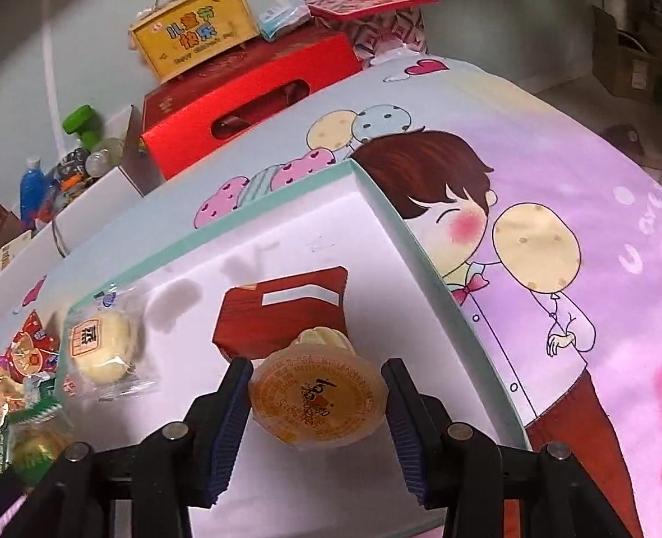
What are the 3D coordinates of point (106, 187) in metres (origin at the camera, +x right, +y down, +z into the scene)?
(-0.300, -0.112, 0.383)

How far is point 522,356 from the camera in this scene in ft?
0.509

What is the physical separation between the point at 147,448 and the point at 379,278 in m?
0.172

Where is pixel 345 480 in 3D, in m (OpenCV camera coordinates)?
(0.008, 0.106, 0.150)

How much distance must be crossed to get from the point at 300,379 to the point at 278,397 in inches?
0.43

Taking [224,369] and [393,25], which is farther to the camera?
[393,25]

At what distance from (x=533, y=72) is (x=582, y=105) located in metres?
0.226

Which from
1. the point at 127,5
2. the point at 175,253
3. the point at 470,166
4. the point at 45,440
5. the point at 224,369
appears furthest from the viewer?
the point at 127,5

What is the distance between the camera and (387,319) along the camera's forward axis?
19.7cm

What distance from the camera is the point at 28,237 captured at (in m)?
0.462

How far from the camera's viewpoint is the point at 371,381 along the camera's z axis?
0.352ft

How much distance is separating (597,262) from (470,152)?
12.8 centimetres

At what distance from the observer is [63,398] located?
207 mm

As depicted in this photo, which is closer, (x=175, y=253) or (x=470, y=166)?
(x=470, y=166)

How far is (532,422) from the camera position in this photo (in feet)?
0.443

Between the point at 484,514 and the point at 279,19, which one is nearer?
the point at 484,514

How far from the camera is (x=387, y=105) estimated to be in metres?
0.314

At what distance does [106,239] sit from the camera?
1.171 ft

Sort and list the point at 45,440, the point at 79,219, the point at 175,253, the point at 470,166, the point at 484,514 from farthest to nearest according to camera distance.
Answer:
the point at 79,219, the point at 175,253, the point at 470,166, the point at 45,440, the point at 484,514

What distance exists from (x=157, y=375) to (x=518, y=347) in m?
0.236

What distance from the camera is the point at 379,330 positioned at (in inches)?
7.67

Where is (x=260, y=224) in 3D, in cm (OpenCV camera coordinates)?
(-5.5, -3.5, 26.5)

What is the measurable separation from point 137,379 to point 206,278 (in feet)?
0.323
